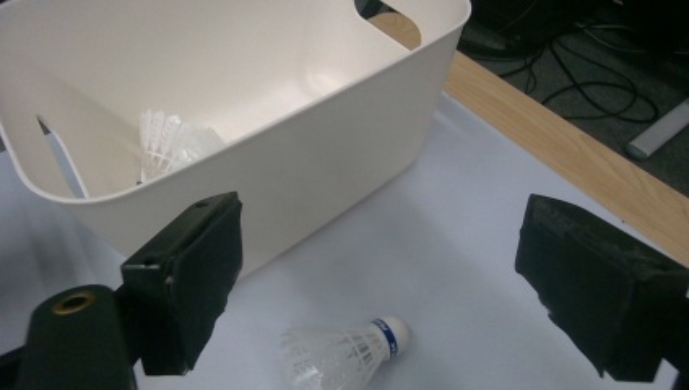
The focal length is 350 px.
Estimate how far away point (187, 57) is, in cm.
29.7
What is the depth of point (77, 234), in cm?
28.8
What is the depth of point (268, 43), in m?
0.337
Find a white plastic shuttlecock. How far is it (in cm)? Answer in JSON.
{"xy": [333, 359], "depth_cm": 19.2}
